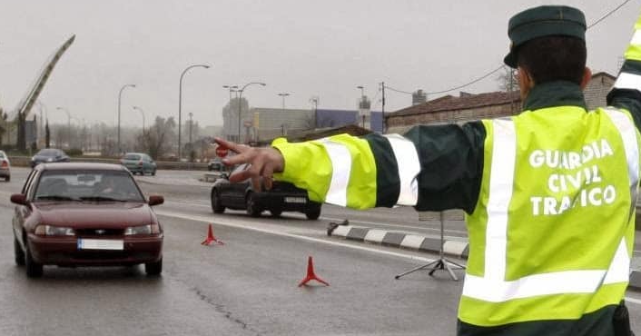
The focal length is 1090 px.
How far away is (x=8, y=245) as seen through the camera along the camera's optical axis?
18156 millimetres

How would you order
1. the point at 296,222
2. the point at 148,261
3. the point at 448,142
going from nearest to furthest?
the point at 448,142
the point at 148,261
the point at 296,222

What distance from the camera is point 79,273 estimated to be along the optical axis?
1422 centimetres

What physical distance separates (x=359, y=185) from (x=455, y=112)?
62.7m

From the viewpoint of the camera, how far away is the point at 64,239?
13044 mm

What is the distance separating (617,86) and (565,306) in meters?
0.77

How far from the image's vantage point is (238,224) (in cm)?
2533

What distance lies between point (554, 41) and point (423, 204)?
65 centimetres

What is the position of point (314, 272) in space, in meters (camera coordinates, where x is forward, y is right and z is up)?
(14.48, -0.08, -1.39)

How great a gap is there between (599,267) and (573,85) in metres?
0.52

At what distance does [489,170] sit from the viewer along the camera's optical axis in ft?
9.36

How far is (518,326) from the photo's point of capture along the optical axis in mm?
2864

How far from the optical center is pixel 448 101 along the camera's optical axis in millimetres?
71612

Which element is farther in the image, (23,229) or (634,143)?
(23,229)

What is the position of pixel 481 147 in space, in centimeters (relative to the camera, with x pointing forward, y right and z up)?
(283, 42, 5)

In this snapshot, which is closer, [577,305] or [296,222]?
[577,305]

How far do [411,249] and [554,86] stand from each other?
52.8 ft

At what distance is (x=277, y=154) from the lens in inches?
108

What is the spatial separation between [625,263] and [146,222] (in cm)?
1082

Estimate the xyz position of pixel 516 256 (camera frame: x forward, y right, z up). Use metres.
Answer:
(2.86, 0.52, -0.23)

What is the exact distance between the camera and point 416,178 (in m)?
2.77

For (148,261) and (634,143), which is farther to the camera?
(148,261)

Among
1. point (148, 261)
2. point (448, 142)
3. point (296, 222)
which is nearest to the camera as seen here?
point (448, 142)
